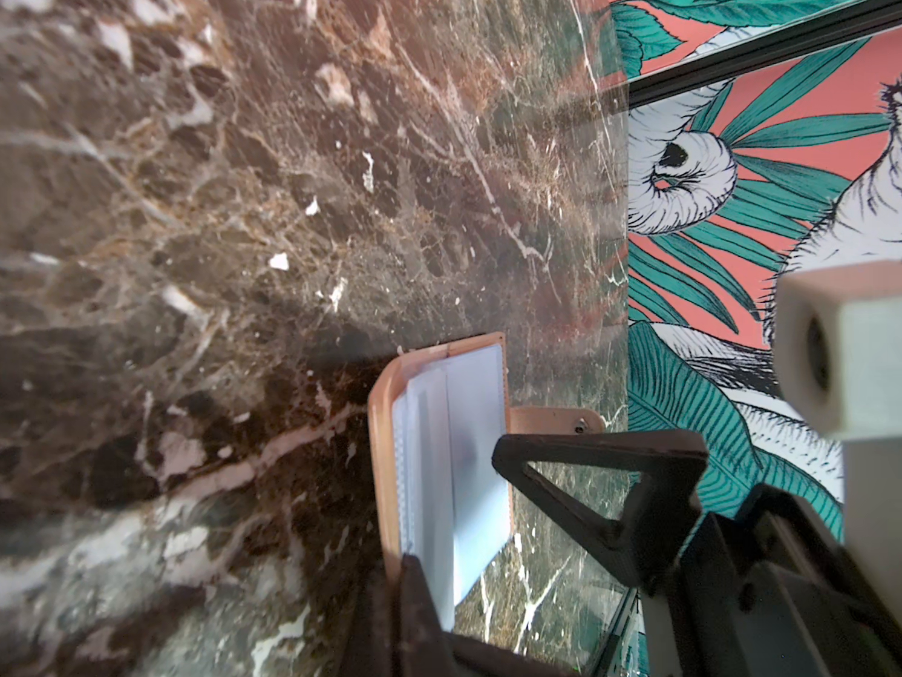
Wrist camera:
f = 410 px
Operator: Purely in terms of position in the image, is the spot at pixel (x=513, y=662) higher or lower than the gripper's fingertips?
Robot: In the image, the spot at pixel (x=513, y=662) appears lower than the gripper's fingertips.
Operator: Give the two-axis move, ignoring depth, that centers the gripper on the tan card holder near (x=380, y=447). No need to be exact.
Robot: Slide 0 centimeters to the left and 2 centimeters up.
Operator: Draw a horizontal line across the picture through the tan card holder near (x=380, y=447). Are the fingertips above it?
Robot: No.
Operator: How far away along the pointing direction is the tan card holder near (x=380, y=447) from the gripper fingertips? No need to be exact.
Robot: Something like 2 centimeters.
